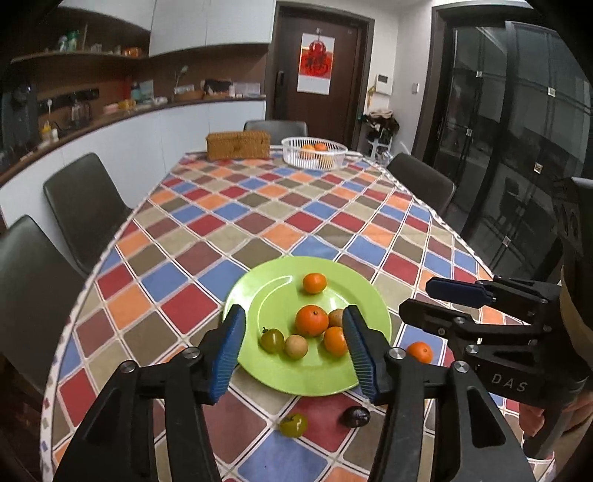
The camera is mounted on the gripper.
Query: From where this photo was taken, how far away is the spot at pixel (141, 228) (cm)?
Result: 43.6 cm.
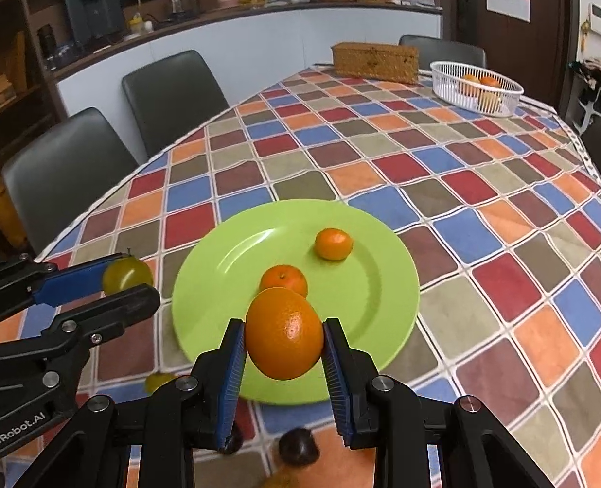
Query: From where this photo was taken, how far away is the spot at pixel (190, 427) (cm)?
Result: 6.2 cm.
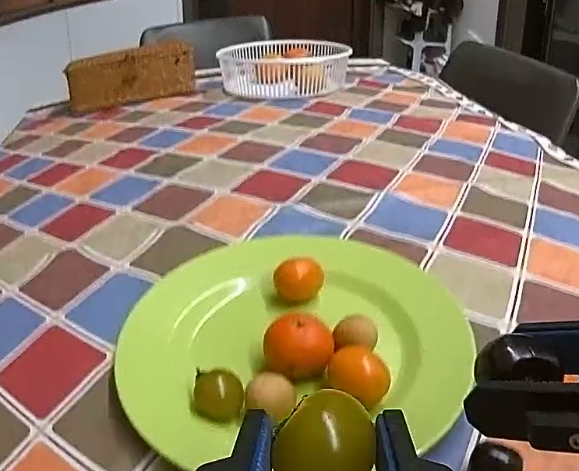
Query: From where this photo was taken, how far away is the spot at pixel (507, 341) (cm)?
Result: 13.8 cm.
